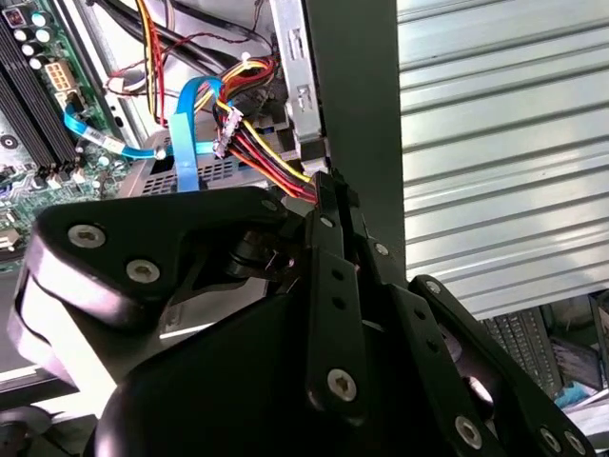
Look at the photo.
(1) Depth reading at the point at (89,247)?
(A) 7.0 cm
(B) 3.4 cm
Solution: (A)
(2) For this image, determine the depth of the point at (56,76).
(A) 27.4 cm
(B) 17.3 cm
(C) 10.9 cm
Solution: (A)
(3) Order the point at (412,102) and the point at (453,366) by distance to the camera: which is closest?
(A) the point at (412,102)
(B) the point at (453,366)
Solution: (B)
